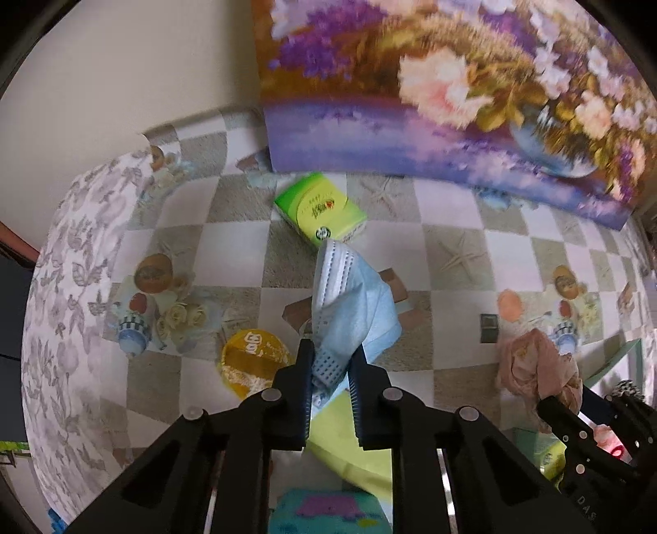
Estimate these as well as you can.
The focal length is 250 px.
Prompt: Compare the depth of the blue face mask seen at (349, 304) and the green tissue pack seen at (320, 211); which is closer to the camera?
Response: blue face mask

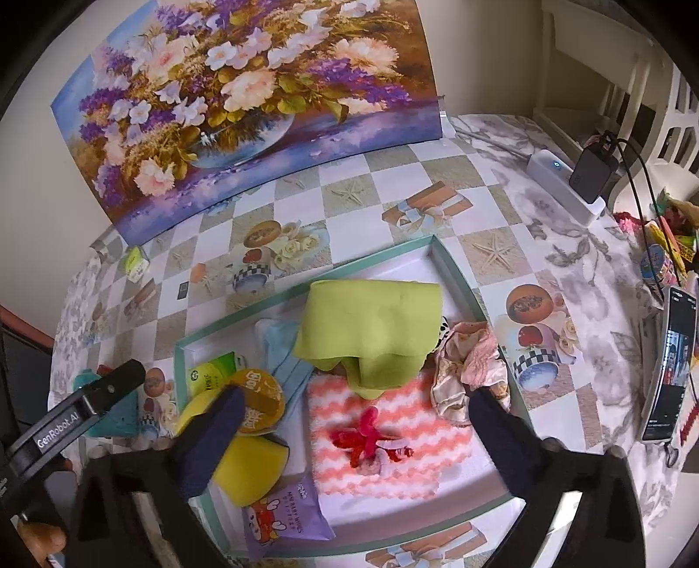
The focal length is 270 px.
Prompt: Compare the depth of the power strip seen at (564, 184) and the pink-and-white striped towel seen at (393, 463); which is closer to the camera?
Response: pink-and-white striped towel

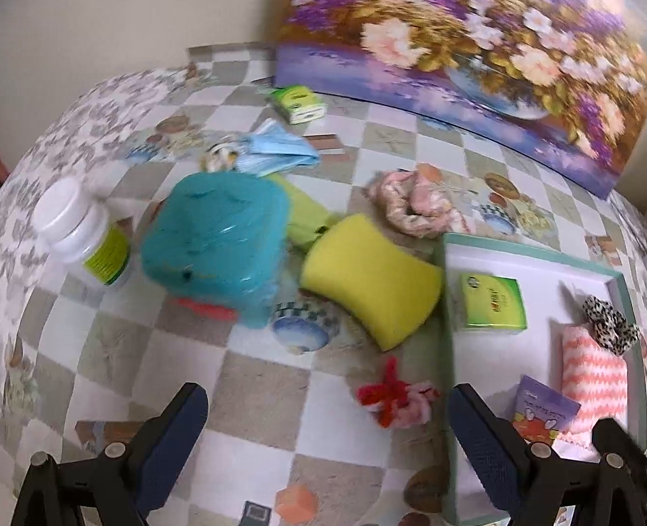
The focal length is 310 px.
Prompt: Compare the depth of the yellow sponge seen at (372, 278) and the pink scrunchie seen at (410, 199); which is closer to the camera?
Response: yellow sponge

